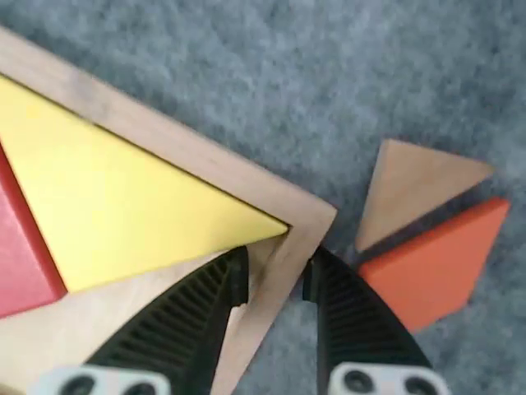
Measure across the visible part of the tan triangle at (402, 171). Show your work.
Physical size ~ 2.6 cm
Edges: (384, 140), (427, 213)
Apparent size = sqrt((427 - 384)**2 + (213 - 140)**2) = 85 px
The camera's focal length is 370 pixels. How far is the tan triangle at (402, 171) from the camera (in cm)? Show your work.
Distance = focal length * physical size / apparent size = 370 * 2.6 / 85 = 11.3 cm
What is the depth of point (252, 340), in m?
0.124
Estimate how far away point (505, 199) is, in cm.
12.1
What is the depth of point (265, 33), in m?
0.109
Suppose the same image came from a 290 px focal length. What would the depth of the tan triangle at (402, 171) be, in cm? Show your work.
Distance = focal length * physical size / apparent size = 290 * 2.6 / 85 = 8.9 cm
